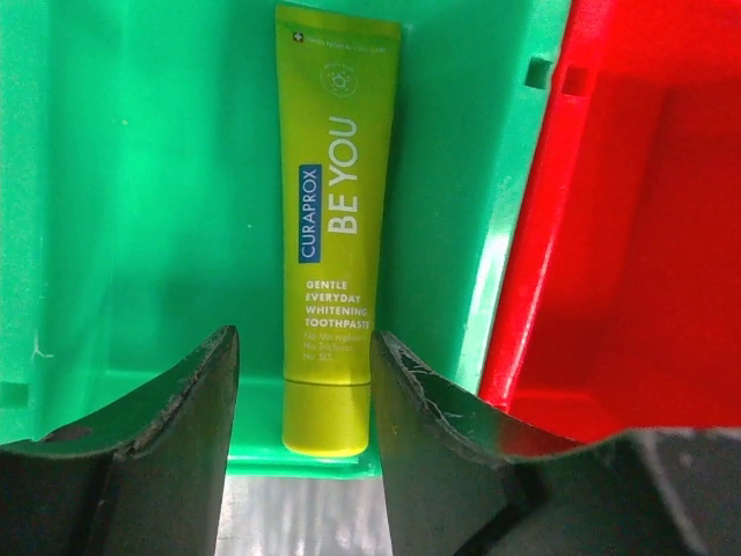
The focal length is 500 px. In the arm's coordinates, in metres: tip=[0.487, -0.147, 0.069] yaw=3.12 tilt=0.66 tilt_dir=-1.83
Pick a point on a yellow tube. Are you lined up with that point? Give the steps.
Yellow tube: at (336, 49)
Where the gripper would land if it went straight down: (298, 333)
Gap right in the picture: about 0.018 m
Gap up in the picture: about 0.089 m
Picture right, in the arm's axes = (cos(yaw), sin(yaw)) = (cos(3.12), sin(3.12)) = (-1.000, 0.022)
Picture up, in the arm's axes = (-sin(yaw), cos(yaw)) = (-0.022, -1.000)
Move = gap right * picture right + gap up * picture up = 0.018 * (-1.000, 0.022) + 0.089 * (-0.022, -1.000) = (-0.020, -0.089) m
New position = tip + move = (0.487, -0.147) + (-0.020, -0.089) = (0.467, -0.236) m
Length of the move = sqrt((-0.020)^2 + (-0.089)^2) = 0.091 m
Lined up (within 0.02 m)? 0.091 >= 0.02, so no
